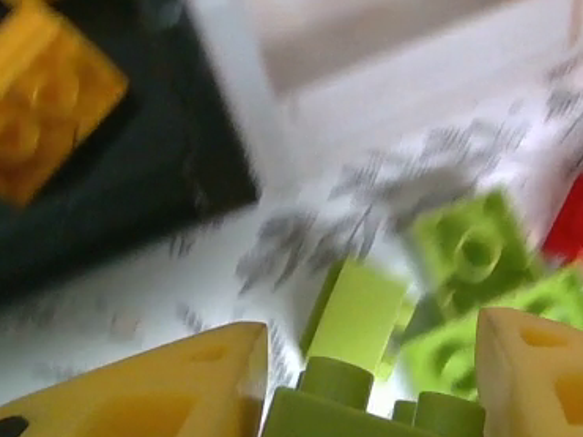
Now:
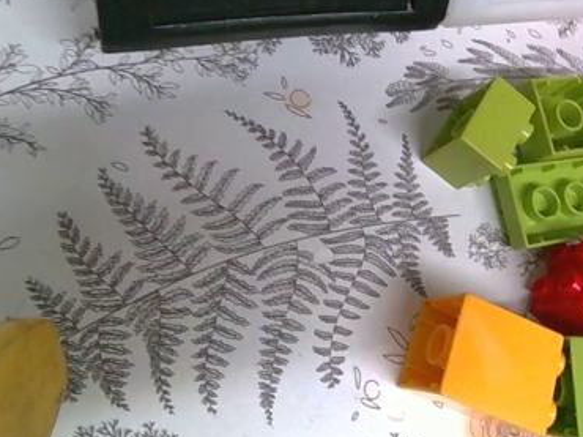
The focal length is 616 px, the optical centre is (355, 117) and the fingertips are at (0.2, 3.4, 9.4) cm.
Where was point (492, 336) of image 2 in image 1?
out of view
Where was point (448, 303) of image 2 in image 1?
out of view
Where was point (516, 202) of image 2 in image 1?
[426, 378]
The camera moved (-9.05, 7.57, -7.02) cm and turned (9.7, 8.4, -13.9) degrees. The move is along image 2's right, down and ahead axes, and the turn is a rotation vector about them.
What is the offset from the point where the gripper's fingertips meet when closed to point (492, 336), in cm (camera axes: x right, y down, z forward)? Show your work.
Match in image 1: out of view, so can't triangulate
Depth by eye ≈ 19.1 cm
Right of the camera = (x - centre x) × depth / focal length = (492 - 355) × 19.1 / 616 = 4.2 cm
Down from the camera = (y - centre y) × depth / focal length = (336 - 117) × 19.1 / 616 = 6.8 cm
From the fingertips = (right, down, depth) - fingertips = (4.2, 6.8, 19.1) - (0.2, 3.4, 9.4) = (4.0, 3.4, 9.7) cm
Would the fingertips close on that exact spot? no
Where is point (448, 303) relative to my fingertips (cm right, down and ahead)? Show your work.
Match in image 1: out of view, so can't triangulate
Depth by eye ≈ 20.3 cm
Right of the camera = (x - centre x) × depth / focal length = (448 - 355) × 20.3 / 616 = 3.1 cm
Down from the camera = (y - centre y) × depth / focal length = (303 - 117) × 20.3 / 616 = 6.1 cm
From the fingertips = (right, down, depth) - fingertips = (3.1, 6.1, 20.3) - (0.2, 3.4, 9.4) = (2.9, 2.7, 10.9) cm
Would the fingertips close on that exact spot? no
